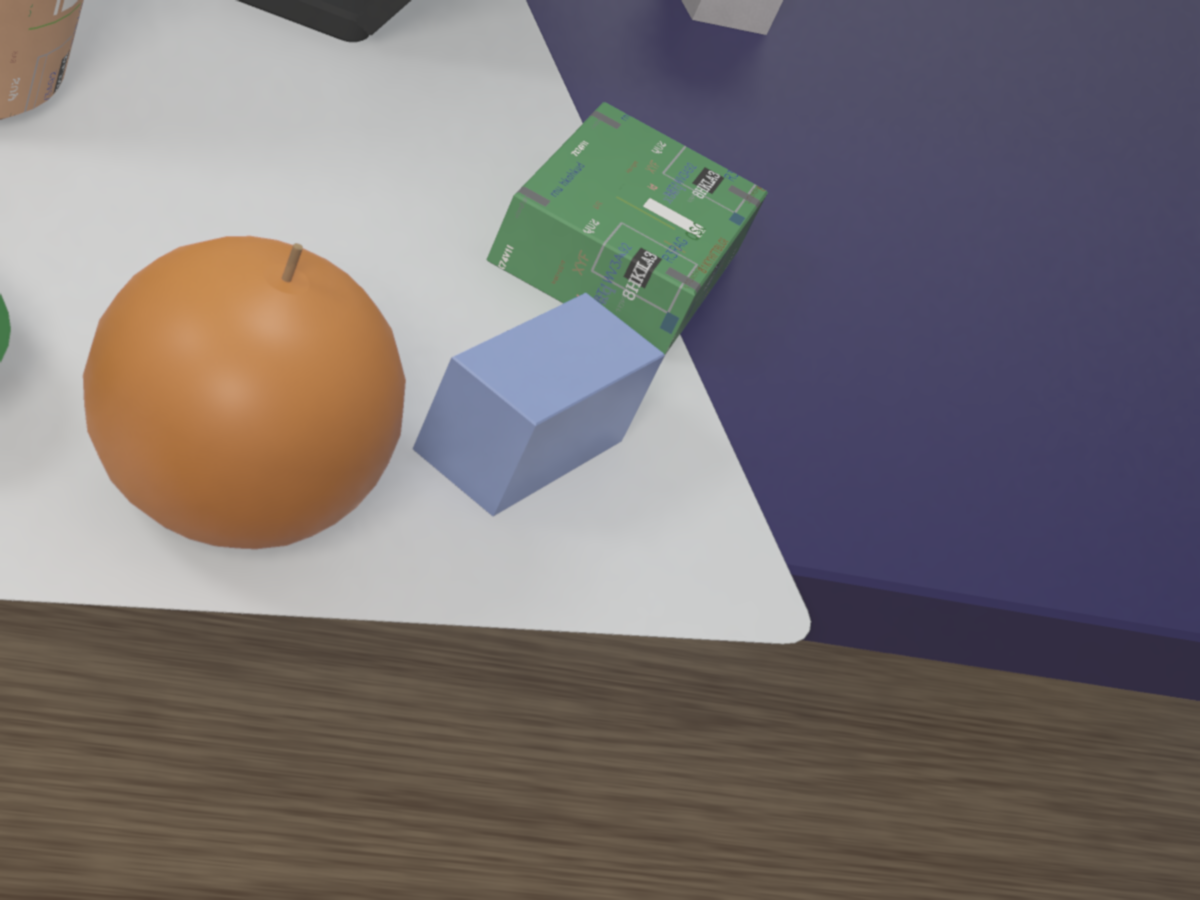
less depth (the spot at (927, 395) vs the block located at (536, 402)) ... block located at (536, 402)
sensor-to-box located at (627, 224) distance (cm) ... 68.7
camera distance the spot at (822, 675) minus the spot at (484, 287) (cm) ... 104.3
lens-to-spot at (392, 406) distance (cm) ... 52.5
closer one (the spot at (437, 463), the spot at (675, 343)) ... spot at (437, 463)
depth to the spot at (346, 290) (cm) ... 52.4
